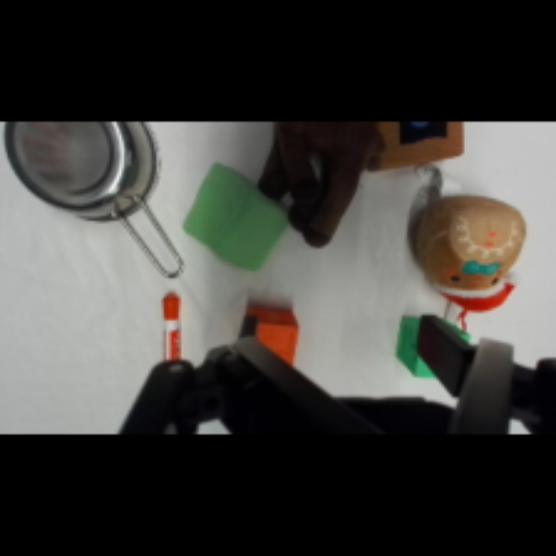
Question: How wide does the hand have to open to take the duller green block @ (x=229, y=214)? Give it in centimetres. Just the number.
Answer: 9.5

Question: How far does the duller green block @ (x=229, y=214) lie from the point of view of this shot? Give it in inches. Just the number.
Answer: 12.4

